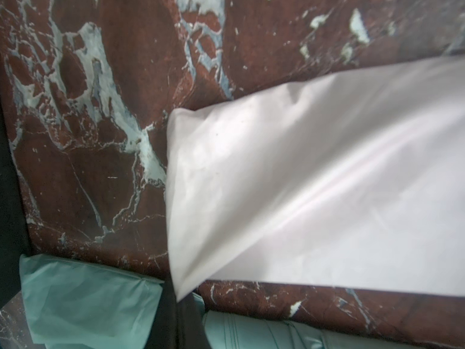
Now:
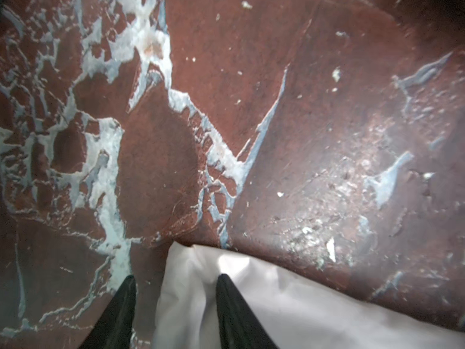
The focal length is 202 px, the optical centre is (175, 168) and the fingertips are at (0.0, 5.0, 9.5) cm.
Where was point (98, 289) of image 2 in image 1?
[140, 183]
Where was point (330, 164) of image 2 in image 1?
out of view
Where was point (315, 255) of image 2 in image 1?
[339, 47]
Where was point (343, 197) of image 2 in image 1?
out of view
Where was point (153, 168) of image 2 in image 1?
[136, 50]
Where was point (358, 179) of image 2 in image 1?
out of view
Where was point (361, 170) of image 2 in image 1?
out of view
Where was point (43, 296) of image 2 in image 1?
[106, 204]
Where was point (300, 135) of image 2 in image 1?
out of view
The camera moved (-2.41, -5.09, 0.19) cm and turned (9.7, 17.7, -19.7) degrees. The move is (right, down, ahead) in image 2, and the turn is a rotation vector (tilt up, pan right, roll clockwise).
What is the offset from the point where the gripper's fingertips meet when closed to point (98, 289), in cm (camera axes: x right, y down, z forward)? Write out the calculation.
In image 1: (140, 183)
Lens distortion: small
With the camera's turn undone = (140, 183) rotated by (-9.7, -17.7, 19.7) degrees = (59, 195)
Disparity in y = 195 − 289 = -94 px
Pixels from centre = 195 − 168 = 27 px
Depth = (focal length × move down − pixels from centre × move ahead) / disparity = (202 × (-5.09) − 27 × 0.19) / (-94) = (-1028.18 − 5.13) / (-94) = -1033.31 / (-94) = 11.0 cm
Right of the camera ≈ -4.2 cm
Down from the camera ≈ 6.1 cm
Offset = (right, down, depth) − fingertips = (-4.2, 6.1, 11.0) − (0.0, 5.0, 9.5) = (-4.2, 1.1, 1.5) cm
Is that point where the fingertips would close? maybe
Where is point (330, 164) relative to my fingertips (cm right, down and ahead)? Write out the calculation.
In image 1: out of view, so can't triangulate
Estimated depth ≈ 9.6 cm
Right of the camera = (x − centre x) × depth / focal length = (330 − 175) × 9.6 / 202 = 7.4 cm
Down from the camera = (y − centre y) × depth / focal length = (164 − 168) × 9.6 / 202 = -0.2 cm
Offset = (right, down, depth) − fingertips = (7.4, -0.2, 9.6) − (0.0, 5.0, 9.5) = (7.4, -5.2, 0.1) cm
Is that point where the fingertips would close? no
